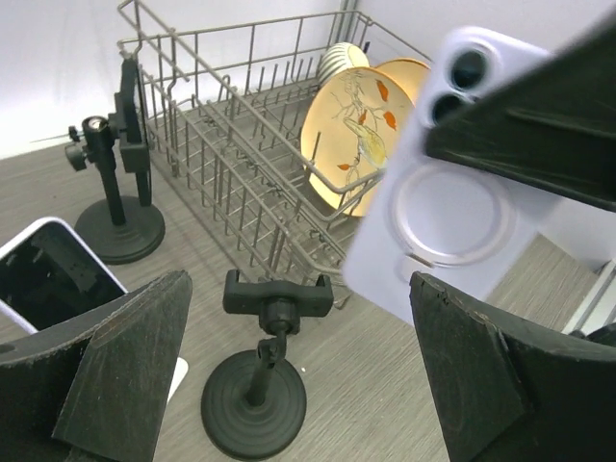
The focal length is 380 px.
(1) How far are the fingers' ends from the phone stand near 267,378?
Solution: 22.6 cm
